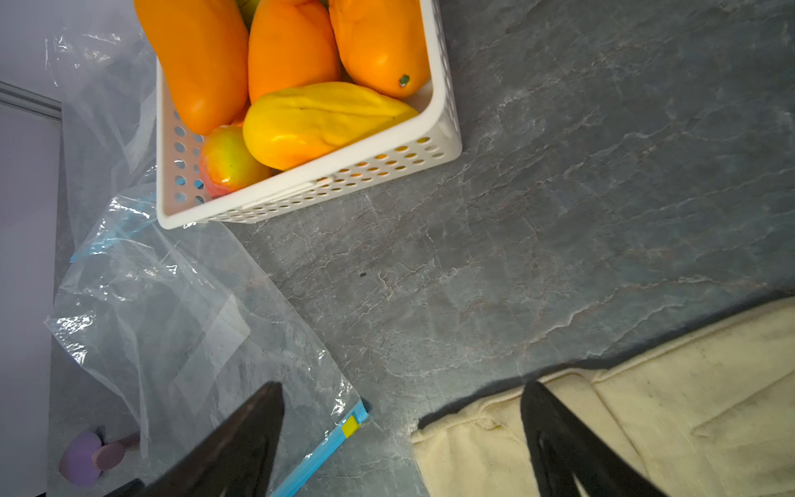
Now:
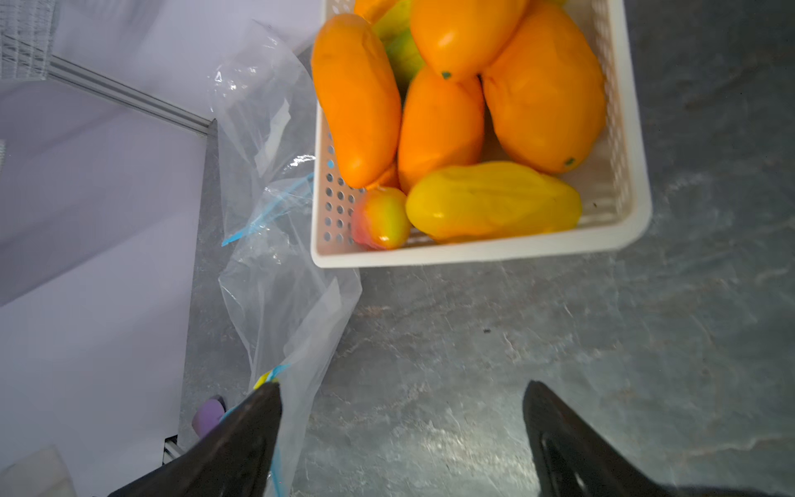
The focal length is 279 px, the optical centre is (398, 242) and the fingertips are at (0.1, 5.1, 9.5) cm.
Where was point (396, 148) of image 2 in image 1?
[246, 91]
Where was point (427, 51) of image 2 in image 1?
out of view
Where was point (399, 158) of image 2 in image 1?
[250, 101]
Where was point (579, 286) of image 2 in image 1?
[436, 211]
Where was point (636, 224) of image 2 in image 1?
[437, 105]
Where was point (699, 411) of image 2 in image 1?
[533, 302]
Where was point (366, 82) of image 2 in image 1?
[194, 7]
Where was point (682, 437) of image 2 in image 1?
[523, 330]
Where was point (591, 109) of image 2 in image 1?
[410, 19]
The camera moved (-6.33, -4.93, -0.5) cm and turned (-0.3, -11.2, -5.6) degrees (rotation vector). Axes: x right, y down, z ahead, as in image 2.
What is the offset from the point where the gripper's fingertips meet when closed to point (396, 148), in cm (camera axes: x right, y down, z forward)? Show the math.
Match in image 1: (246, 91)
Lens distortion: small
Without the rotation = (246, 91) rotated by (0.3, 11.2, 5.6) degrees = (324, 90)
Parallax in x = 324 - 396 = -72 px
Pixels from centre = 324 - 398 = -74 px
Depth = (focal length · move right - pixels from centre · move ahead) / parallax = (279 · (-6.33) - (-74) · (-0.5)) / (-72) = (-1766.07 - 37) / (-72) = -1803.07 / (-72) = 25.0 cm
Right of the camera ≈ -0.2 cm
Down from the camera ≈ -7.9 cm
From the fingertips = (right, down, depth) - fingertips = (-0.2, -7.9, 25.0) - (0.1, 5.1, 9.5) = (-0.3, -13.0, 15.5) cm
Between the fingers? no
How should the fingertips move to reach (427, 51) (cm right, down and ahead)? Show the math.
Match in image 1: out of view, so can't triangulate
Depth by eye ≈ 19.0 cm
Right of the camera ≈ 2.0 cm
Down from the camera ≈ -12.2 cm
From the fingertips = (right, down, depth) - fingertips = (2.0, -12.2, 19.0) - (0.1, 5.1, 9.5) = (1.9, -17.3, 9.5) cm
Between the fingers? no
